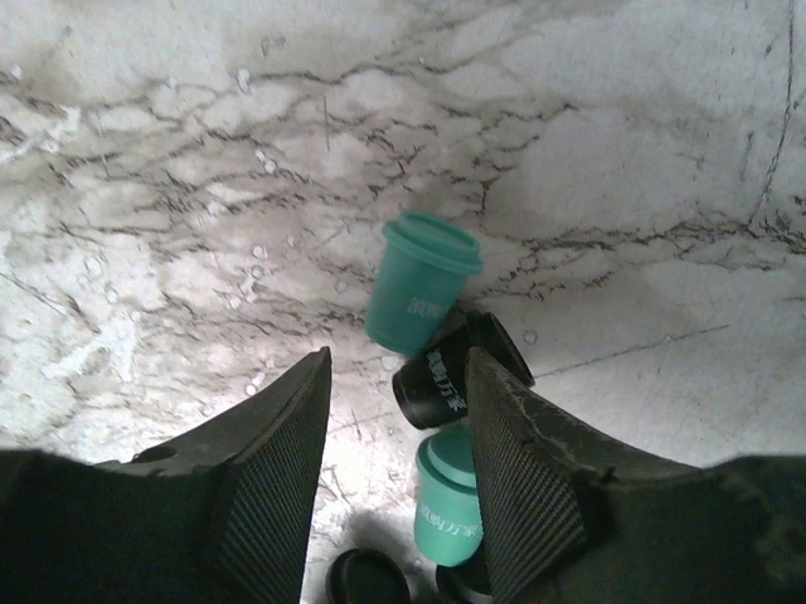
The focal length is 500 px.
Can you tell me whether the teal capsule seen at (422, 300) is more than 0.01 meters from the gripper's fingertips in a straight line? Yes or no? yes
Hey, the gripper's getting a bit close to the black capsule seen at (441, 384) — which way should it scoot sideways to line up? right
